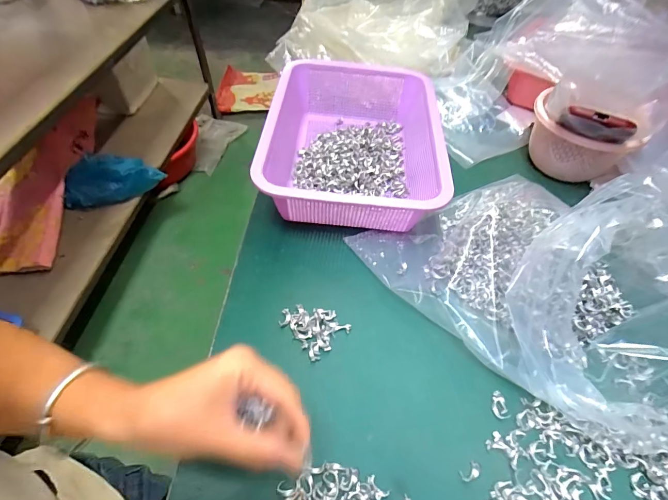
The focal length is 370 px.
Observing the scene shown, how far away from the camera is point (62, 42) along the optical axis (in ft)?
3.212

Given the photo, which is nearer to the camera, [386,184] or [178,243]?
[386,184]

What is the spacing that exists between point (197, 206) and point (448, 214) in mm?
1144

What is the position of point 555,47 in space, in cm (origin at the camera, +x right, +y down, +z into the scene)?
(33.4, -30.6, 55.6)

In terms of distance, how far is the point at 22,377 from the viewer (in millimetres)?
259

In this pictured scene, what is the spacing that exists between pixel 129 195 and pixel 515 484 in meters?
1.211

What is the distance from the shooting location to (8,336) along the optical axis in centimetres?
28.4

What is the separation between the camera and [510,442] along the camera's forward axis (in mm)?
316

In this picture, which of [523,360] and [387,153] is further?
[387,153]

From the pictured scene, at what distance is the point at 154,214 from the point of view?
1379 millimetres

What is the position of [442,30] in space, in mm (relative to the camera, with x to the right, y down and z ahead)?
(209, -423, 707)

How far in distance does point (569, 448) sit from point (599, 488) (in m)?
0.032

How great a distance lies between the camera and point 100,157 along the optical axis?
1071 millimetres

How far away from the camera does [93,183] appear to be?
110.1 cm

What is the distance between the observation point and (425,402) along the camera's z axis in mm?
337

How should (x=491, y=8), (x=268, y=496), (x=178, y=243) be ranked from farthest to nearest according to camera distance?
(x=178, y=243)
(x=491, y=8)
(x=268, y=496)

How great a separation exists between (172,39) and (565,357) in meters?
2.131

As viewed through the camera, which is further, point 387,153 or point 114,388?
point 387,153

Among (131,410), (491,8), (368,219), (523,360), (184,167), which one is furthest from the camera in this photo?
(184,167)

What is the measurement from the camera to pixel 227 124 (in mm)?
1662

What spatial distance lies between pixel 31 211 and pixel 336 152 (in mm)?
992

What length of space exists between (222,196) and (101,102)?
561mm

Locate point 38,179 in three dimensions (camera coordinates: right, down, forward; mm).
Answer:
(-859, -205, 1071)
